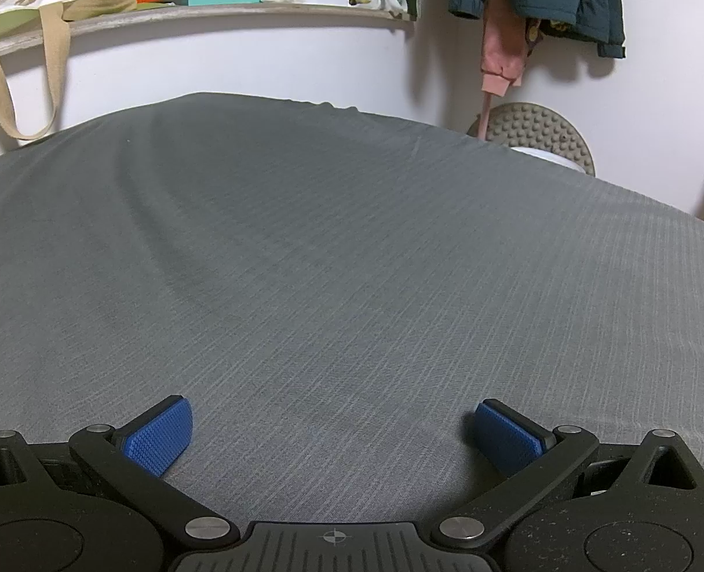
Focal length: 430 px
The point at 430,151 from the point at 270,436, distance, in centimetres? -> It comes to 32.4 cm.
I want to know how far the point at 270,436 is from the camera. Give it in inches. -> About 5.8 in.
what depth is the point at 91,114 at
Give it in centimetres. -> 54.3 cm, roughly.
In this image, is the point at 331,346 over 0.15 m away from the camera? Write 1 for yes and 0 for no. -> 1
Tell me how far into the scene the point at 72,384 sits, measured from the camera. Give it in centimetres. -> 15.8 cm.
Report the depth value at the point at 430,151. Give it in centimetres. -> Its depth is about 39.8 cm.
